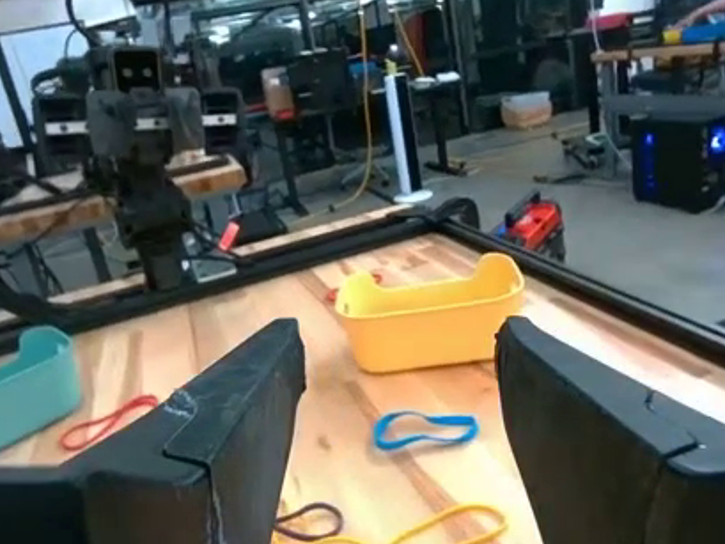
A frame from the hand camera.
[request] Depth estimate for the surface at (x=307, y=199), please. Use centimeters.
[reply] Around 457.3 cm
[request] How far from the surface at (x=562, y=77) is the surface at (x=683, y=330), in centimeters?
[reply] Around 559.7 cm
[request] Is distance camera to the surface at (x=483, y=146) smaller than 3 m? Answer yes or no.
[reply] No
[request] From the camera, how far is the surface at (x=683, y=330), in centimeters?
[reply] Around 44.1 cm
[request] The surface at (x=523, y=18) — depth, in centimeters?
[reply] Around 492.7 cm
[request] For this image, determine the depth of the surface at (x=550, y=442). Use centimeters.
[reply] Around 8.5 cm
